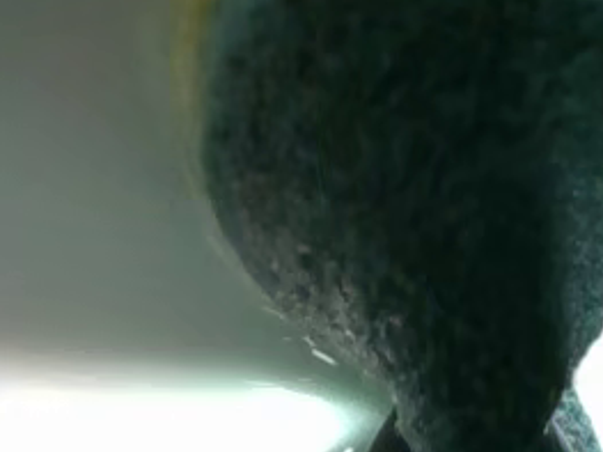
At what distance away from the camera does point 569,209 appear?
86mm

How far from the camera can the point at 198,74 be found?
0.090 metres

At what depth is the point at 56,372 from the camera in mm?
110

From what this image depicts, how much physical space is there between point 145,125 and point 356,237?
0.029 meters

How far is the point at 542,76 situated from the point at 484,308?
1.13 inches

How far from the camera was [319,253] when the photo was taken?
0.092 m

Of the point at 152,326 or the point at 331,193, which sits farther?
the point at 152,326

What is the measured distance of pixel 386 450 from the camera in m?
0.078

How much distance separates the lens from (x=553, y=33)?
3.04 inches

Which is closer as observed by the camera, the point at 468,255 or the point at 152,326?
the point at 468,255

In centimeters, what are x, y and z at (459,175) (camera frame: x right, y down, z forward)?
(1.8, -0.6, 8.3)

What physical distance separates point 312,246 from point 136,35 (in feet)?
0.103

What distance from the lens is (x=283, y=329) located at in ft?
0.363

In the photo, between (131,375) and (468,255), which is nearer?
(468,255)

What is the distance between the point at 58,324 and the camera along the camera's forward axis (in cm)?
10.7

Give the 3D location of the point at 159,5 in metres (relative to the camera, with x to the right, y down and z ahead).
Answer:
(-0.015, -0.025, 0.087)

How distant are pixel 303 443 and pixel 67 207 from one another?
4.9cm

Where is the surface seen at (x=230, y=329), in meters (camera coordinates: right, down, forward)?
(-0.009, 0.014, 0.110)

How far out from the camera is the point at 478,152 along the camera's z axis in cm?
8.2
